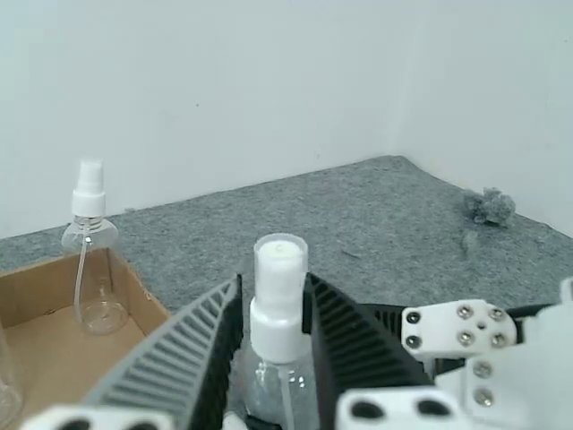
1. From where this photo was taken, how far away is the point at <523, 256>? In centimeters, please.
Approx. 55.4 centimeters
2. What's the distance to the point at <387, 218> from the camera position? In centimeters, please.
Approx. 60.7 centimeters
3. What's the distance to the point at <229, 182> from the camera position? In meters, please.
Approx. 0.623 meters
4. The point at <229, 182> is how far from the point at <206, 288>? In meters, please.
Approx. 0.241 meters
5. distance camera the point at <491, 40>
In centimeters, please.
Approx. 64.2 centimeters
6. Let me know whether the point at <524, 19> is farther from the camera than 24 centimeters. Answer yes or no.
Yes
